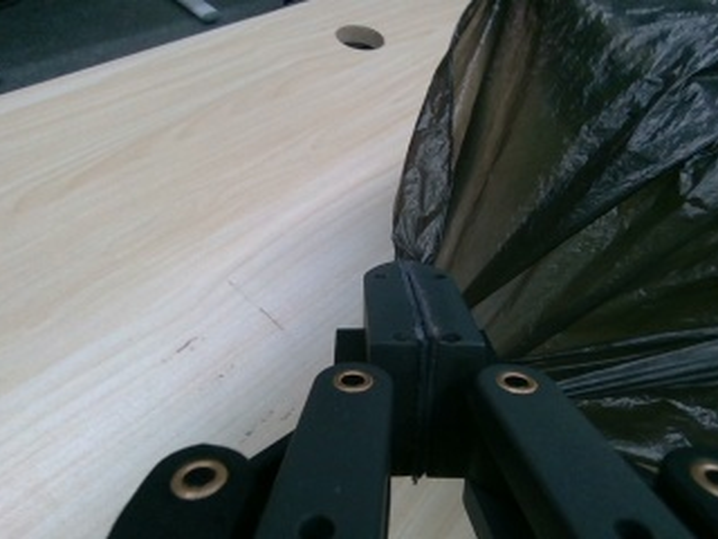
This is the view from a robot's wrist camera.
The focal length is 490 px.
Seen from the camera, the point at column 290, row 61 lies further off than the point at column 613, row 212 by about 308 millimeters.
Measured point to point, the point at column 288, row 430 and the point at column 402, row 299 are 162 millimeters apart.
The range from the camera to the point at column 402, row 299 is 100 millimeters.
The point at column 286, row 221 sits 321 millimeters from the camera.
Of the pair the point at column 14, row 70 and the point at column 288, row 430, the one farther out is the point at column 14, row 70.
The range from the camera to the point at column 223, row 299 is 278 millimeters.
